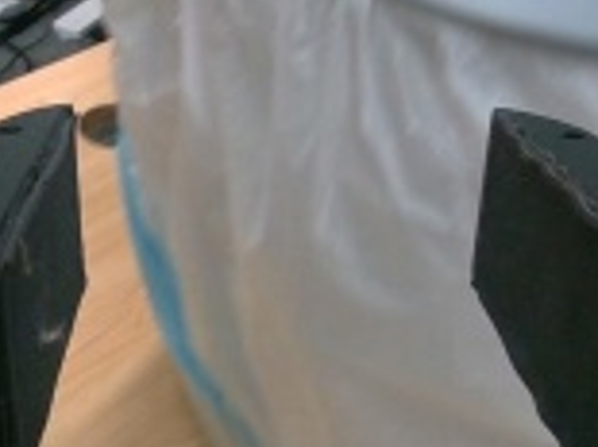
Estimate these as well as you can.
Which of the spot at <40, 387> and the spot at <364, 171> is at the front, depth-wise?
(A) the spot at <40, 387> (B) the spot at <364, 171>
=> (A)
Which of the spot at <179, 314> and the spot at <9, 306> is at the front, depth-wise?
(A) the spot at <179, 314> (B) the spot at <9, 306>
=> (B)
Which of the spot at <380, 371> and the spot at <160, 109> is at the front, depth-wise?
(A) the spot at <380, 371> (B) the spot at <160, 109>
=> (A)
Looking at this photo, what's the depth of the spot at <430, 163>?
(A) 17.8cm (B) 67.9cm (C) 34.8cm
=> (A)
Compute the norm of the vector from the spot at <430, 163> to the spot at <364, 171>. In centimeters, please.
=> 1.4cm
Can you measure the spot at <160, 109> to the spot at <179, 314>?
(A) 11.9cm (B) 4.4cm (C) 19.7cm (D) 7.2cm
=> (D)
